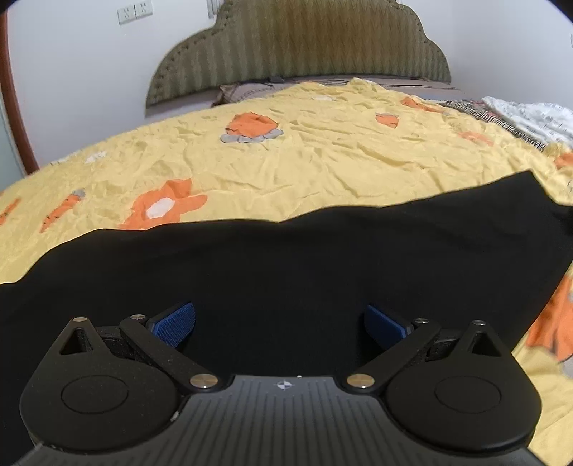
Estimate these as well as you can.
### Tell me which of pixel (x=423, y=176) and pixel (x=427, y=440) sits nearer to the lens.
Pixel (x=427, y=440).

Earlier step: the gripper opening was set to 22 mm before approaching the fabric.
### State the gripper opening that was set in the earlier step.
22 mm

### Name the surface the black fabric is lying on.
It is lying on a bed.

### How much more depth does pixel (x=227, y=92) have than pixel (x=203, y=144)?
65.4 cm.

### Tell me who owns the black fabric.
I can't tell from the photo who owns it.

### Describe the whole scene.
A large piece of black fabric is spread across a bed with a yellow, orange-flowered cover. A ribbed, curved grey-brown panel stands behind the bed against a pale wall. Two black gripper fingers with blue parts reach in from the bottom of the view.

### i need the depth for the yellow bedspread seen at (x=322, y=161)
30.4 cm.

